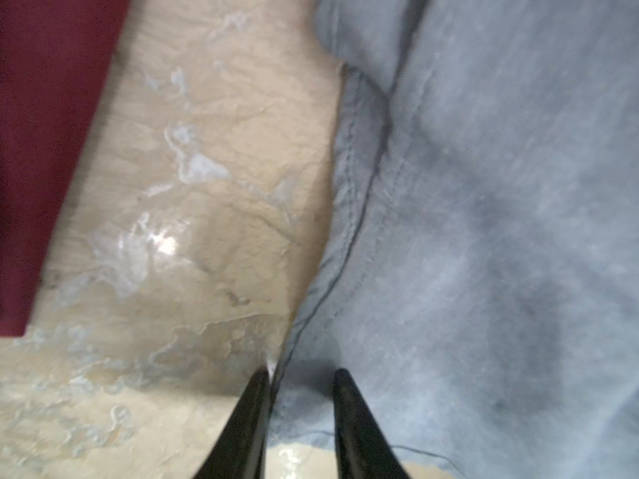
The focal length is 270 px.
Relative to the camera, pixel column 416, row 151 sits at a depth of 2.8 inches.
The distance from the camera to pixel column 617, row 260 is 3.2 inches.
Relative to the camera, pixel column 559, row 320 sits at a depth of 3.6 inches.
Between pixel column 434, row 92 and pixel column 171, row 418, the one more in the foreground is pixel column 434, row 92.
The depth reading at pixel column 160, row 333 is 3.1 inches.
